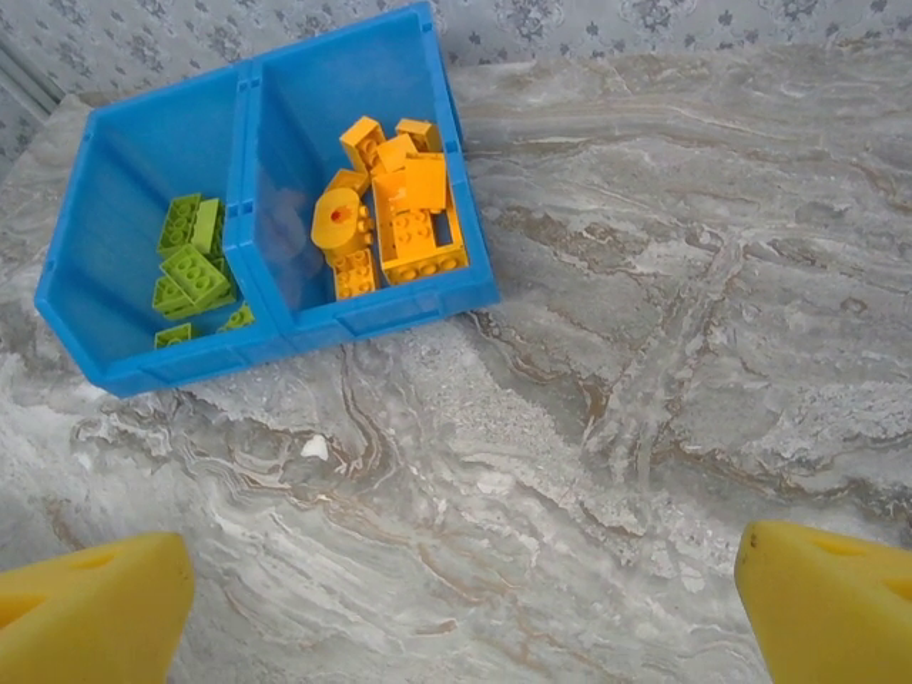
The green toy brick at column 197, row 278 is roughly 3 cm across.
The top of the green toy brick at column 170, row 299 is 3 cm above the table.
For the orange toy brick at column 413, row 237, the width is 3 cm.
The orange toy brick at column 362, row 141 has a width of 3 cm.
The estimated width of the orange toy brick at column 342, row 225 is 5 cm.
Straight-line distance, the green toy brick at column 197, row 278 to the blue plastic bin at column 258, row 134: 13 cm.
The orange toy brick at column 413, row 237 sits 44 cm from the camera.
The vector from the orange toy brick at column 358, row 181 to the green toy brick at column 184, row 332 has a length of 19 cm.
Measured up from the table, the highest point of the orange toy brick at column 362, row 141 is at 5 cm.
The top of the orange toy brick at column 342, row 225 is 4 cm above the table.
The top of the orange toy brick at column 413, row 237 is 3 cm above the table.
